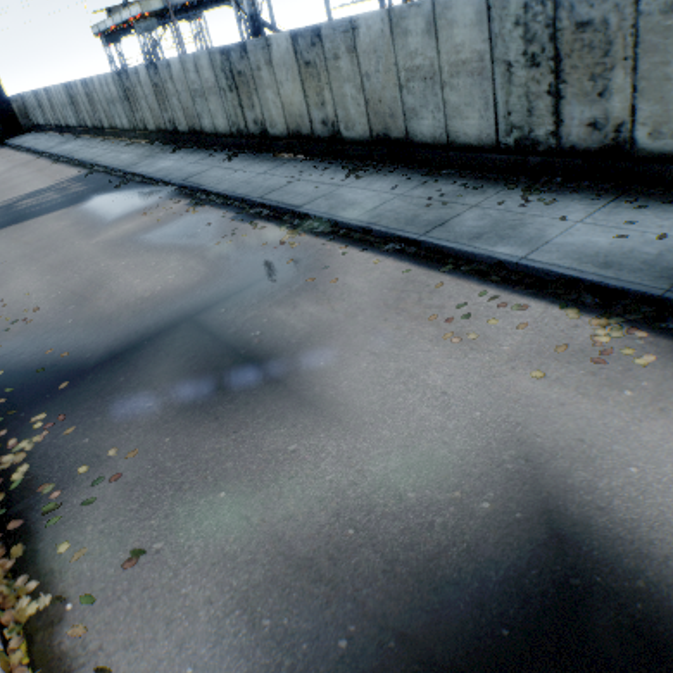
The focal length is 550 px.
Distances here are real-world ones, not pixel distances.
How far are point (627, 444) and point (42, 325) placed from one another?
973cm

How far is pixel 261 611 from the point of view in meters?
4.65

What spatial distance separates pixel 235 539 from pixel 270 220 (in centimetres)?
873

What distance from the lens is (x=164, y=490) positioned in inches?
235

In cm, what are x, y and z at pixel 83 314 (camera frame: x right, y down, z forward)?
(-498, -42, 1027)

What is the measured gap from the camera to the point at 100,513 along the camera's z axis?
5834mm

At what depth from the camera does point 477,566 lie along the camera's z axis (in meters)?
4.72

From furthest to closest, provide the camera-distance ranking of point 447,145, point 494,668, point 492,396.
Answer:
1. point 447,145
2. point 492,396
3. point 494,668

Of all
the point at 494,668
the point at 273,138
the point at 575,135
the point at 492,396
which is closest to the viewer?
the point at 494,668

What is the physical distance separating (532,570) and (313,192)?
399 inches

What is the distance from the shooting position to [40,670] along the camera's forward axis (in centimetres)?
449

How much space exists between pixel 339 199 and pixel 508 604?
30.7 ft

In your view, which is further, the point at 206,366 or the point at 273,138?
the point at 273,138

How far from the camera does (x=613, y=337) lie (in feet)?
22.4

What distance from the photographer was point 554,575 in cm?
457

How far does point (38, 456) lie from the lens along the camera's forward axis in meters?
6.83

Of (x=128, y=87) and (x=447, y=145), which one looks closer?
(x=447, y=145)

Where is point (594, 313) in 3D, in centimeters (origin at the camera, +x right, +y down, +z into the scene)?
(310, -32, 727)

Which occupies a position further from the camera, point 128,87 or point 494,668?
point 128,87

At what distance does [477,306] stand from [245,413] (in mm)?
3488

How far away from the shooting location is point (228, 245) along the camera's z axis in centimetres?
1180

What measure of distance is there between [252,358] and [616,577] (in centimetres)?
487

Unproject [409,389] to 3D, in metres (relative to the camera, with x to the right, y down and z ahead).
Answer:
(0.81, 0.59, 6.67)
